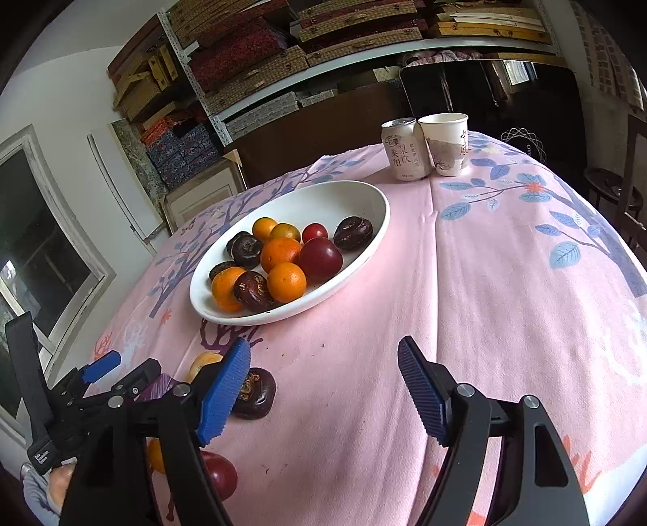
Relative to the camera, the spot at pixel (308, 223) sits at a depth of 13.5 inches.
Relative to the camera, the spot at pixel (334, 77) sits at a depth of 39.5 inches.
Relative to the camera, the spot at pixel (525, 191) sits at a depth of 8.1 inches.
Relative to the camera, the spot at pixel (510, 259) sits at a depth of 6.5 inches.
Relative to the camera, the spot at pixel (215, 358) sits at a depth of 7.2 inches.
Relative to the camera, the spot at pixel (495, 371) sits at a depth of 4.6 inches.
